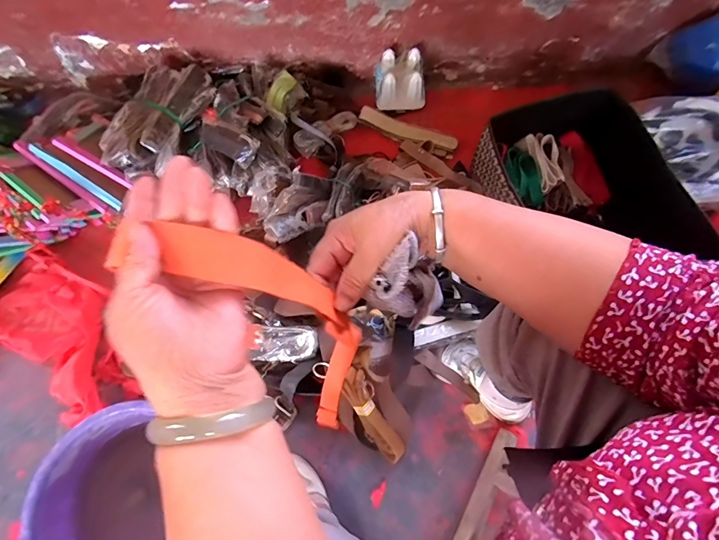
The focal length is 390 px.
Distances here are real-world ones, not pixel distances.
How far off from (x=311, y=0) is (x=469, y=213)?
0.813m

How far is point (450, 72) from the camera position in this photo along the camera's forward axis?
3.519 ft

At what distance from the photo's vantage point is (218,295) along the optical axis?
25.5cm

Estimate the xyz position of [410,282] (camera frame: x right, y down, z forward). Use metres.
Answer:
(0.045, 0.011, 0.347)

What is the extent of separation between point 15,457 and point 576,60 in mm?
1547

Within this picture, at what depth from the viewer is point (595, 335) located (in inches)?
11.53

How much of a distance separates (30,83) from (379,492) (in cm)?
132.2

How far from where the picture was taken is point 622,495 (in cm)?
21.0

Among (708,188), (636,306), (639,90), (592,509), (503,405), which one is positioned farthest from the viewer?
(639,90)

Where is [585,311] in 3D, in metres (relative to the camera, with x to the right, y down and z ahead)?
(0.169, 0.031, 0.294)

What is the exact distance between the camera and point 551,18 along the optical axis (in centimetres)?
93.8

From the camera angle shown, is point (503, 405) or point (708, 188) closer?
point (503, 405)

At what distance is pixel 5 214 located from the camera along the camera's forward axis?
2.532ft

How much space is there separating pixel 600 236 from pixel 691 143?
0.799 metres

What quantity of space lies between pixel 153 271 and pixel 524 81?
118.1 cm

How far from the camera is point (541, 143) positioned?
0.907m

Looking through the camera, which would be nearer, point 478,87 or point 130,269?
point 130,269

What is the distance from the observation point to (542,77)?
3.552 ft

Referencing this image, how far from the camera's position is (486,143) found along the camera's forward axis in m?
0.820

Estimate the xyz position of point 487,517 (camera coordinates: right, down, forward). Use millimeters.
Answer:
(218, 422, 671)

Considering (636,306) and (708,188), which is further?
(708,188)

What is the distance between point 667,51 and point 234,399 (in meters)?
1.259

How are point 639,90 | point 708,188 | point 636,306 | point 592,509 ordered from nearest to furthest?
point 592,509
point 636,306
point 708,188
point 639,90
